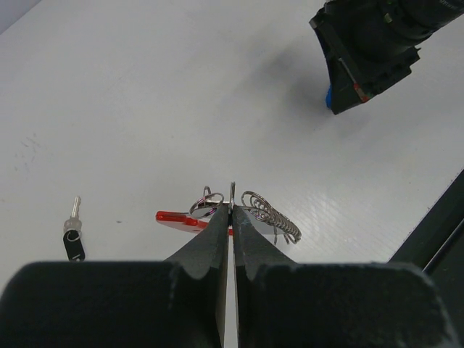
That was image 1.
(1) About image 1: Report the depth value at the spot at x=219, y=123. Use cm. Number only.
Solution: 39.1
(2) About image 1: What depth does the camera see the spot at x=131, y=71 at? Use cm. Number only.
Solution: 43.8
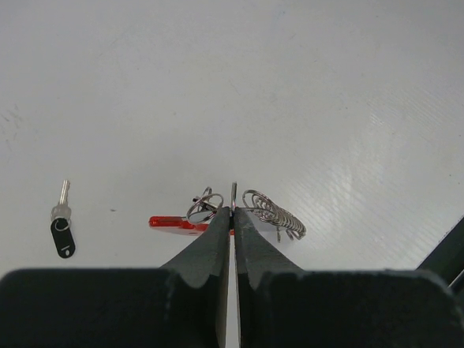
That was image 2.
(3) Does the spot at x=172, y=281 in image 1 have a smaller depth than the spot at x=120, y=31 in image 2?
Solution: yes
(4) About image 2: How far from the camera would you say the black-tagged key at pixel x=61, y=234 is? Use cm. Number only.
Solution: 35.5
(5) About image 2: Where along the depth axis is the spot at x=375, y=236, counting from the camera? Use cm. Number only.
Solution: 30.7
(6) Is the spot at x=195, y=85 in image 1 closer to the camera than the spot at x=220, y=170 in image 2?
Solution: no
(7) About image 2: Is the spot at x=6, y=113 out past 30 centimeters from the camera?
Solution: yes
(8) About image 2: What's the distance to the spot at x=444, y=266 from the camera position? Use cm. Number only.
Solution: 29.2
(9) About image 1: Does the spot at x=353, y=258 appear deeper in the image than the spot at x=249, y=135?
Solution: no
